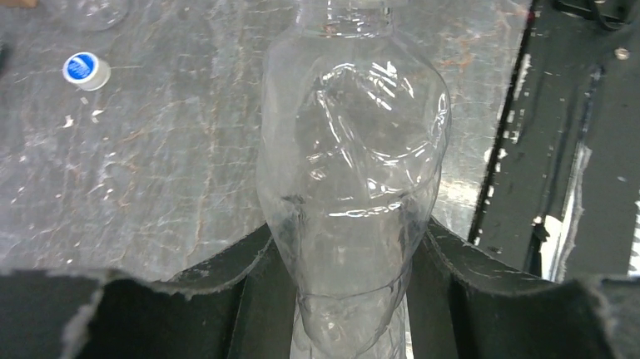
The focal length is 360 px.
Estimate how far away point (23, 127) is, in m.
0.308
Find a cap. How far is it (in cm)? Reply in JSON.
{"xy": [86, 68], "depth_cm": 30.3}
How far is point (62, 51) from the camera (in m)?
0.324
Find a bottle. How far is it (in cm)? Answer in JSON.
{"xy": [356, 105], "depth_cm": 7.7}
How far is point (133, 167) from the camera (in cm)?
29.7
